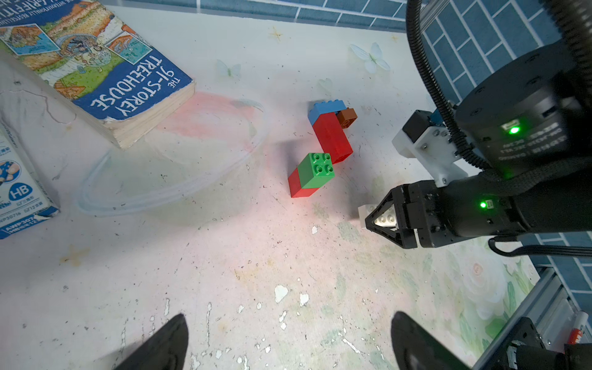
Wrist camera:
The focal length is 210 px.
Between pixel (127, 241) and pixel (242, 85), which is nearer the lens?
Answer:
pixel (127, 241)
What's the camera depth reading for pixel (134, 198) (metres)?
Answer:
approx. 0.250 m
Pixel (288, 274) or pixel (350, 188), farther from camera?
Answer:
pixel (350, 188)
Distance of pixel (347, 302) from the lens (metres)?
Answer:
approx. 0.306 m
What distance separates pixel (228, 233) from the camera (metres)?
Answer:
approx. 0.276 m
